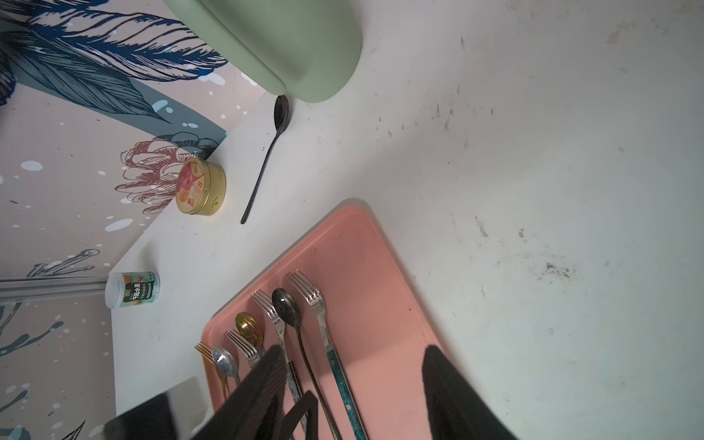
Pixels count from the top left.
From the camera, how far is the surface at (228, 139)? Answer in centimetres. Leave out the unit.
48.3
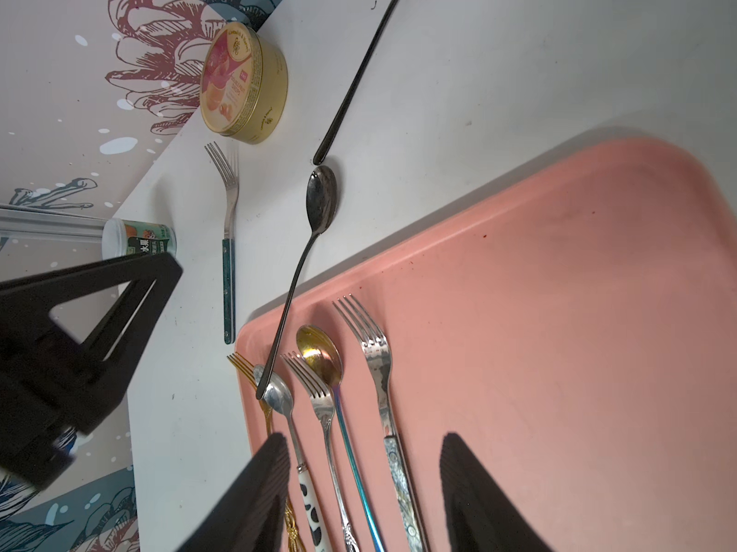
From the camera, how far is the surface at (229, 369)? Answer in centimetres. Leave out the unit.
37.0
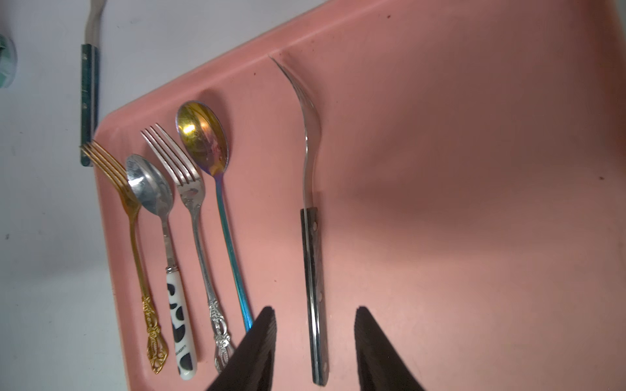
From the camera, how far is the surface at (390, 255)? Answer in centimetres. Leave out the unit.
14.8
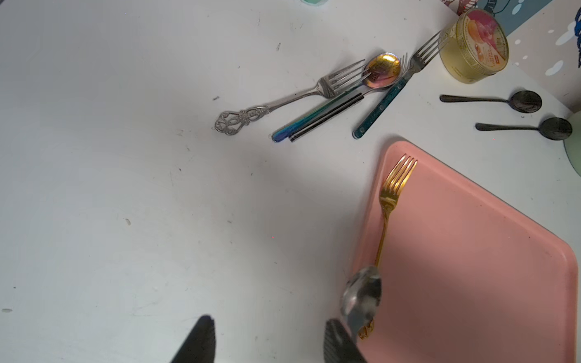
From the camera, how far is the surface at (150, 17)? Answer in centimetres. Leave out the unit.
28.2
